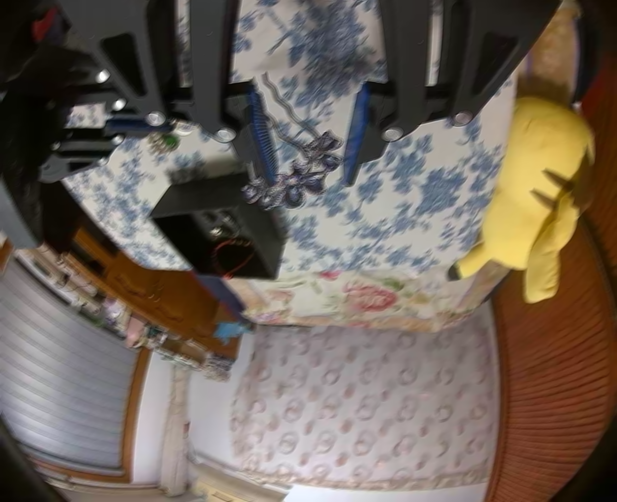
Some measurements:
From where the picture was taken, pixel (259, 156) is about 9 centimeters away.
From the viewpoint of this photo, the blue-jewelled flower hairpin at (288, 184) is 13 centimeters away.
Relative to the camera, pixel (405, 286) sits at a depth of 92 centimeters.
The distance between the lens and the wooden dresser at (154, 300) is 132 centimeters.
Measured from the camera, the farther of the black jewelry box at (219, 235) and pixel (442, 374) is pixel (442, 374).
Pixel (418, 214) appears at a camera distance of 25 centimeters.
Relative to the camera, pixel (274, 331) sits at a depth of 216 centimeters.
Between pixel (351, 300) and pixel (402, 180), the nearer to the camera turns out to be pixel (402, 180).
